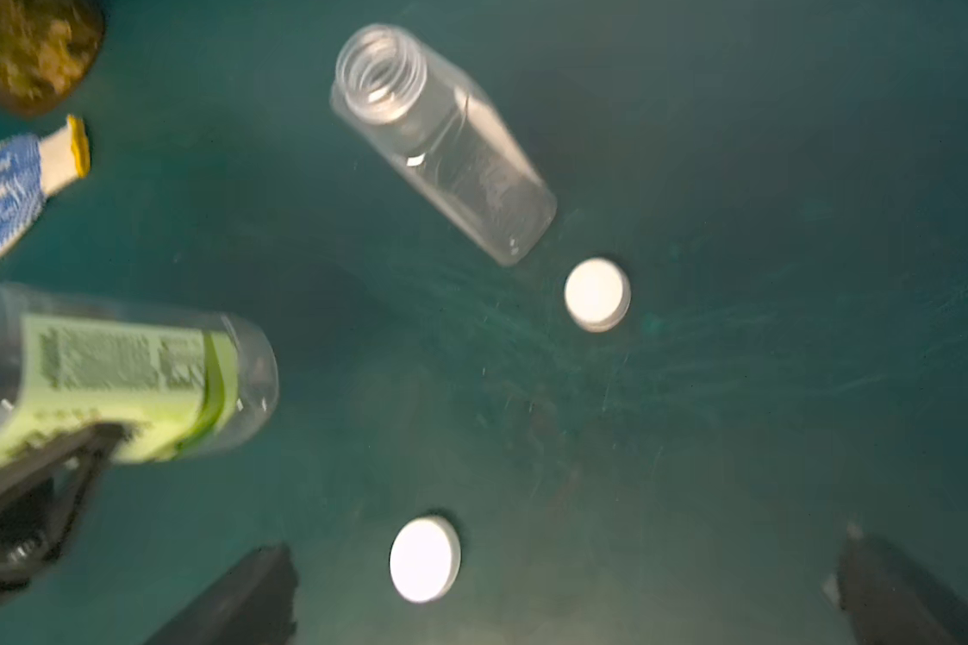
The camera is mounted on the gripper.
- If this photo were turned upside down, which would then appear higher in it: the small white round plastic cap seen at (427, 544) or the bottle seen at (410, 102)?
- The small white round plastic cap
- A caption banner slides in from one edge of the photo. From which edge, top or bottom, must it come to cover the bottle seen at (410, 102) before the small white round plastic cap seen at (427, 544)?
- Top
